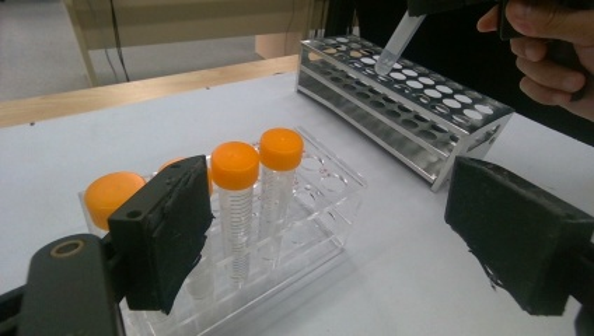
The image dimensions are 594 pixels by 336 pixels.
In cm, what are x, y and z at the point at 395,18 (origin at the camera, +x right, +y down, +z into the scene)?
(42.7, -64.5, 130.5)

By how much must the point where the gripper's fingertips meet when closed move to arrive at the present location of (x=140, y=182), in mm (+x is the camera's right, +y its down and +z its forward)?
(-69, 4, 3)

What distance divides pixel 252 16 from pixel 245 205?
164.1 cm

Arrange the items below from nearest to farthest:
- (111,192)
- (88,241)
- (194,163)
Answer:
1. (88,241)
2. (194,163)
3. (111,192)

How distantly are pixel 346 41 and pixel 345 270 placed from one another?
1.060 feet

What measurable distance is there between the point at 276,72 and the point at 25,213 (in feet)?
1.338

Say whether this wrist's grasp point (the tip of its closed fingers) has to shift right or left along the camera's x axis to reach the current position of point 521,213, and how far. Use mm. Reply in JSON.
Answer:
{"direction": "right", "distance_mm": 43}

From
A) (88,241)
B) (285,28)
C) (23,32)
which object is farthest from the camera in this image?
(23,32)

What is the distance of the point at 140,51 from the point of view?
6.965 ft

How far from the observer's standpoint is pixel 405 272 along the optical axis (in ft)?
0.777

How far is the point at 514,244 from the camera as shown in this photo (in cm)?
7.3

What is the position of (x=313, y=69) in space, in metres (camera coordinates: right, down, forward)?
(0.022, -0.132, 0.406)

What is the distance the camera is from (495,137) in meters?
0.326

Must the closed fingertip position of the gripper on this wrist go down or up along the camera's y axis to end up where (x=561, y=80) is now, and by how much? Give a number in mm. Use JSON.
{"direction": "up", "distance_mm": 65}

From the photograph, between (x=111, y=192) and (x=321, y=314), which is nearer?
(x=111, y=192)

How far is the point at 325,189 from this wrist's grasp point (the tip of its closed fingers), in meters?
0.086

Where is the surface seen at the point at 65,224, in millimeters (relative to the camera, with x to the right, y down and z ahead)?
(-179, 44, 233)

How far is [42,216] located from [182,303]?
6.28 inches

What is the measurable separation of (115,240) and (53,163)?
289 millimetres

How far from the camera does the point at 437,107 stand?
30.1cm

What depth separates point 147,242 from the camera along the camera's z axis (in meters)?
0.063

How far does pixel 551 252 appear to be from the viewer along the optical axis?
0.211 feet

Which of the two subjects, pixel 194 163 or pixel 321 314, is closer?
pixel 194 163

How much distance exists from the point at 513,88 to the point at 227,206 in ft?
3.675

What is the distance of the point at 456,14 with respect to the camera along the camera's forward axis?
3.458ft

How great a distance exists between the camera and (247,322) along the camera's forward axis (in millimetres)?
195

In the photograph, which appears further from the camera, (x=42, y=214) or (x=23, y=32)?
(x=23, y=32)
